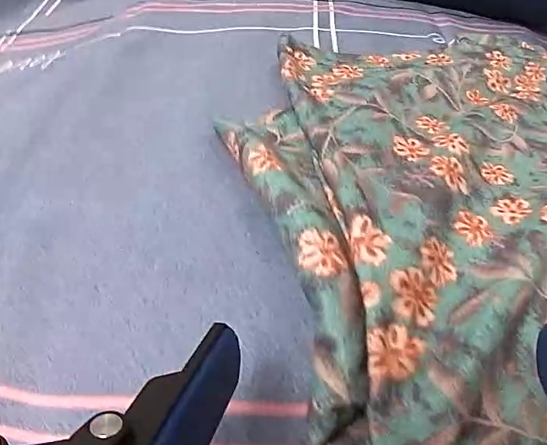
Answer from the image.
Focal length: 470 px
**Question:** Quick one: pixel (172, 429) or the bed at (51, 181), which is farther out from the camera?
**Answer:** The bed at (51, 181) is deeper.

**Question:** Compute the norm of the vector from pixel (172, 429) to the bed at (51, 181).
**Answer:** 16.5 centimetres

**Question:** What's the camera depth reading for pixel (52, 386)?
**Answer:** About 13.7 centimetres from the camera.

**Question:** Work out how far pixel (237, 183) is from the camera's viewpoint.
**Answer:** It's about 20.3 centimetres away.

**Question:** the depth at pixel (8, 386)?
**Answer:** Roughly 13.5 centimetres from the viewpoint.

